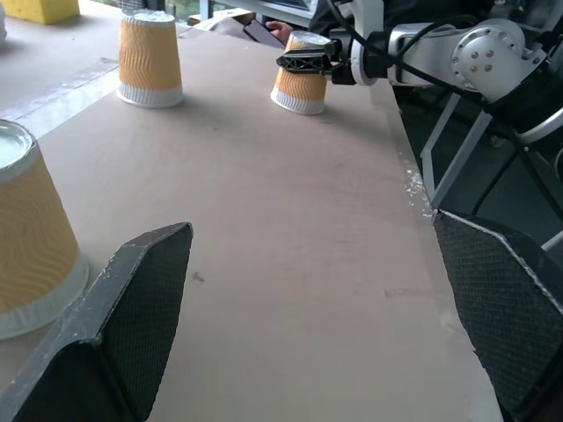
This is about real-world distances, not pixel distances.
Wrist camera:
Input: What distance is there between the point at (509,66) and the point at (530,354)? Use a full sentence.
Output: The distance of the point at (509,66) from the point at (530,354) is about 12.6 inches.
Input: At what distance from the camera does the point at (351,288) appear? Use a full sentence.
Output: The distance between the lens and the point at (351,288) is 9.0 inches.
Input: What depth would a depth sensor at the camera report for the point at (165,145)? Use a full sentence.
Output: The picture puts the point at (165,145) at a depth of 12.4 inches.
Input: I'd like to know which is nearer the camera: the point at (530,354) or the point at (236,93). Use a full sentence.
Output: The nearer to the camera, of the point at (530,354) and the point at (236,93), is the point at (530,354).
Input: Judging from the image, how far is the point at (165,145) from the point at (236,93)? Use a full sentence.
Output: The segment joining the point at (165,145) and the point at (236,93) has a length of 6.3 inches.
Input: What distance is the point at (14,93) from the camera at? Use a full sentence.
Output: The camera sees the point at (14,93) at a depth of 13.2 inches.
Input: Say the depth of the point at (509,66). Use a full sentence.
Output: Measured from the camera, the point at (509,66) is 11.7 inches away.
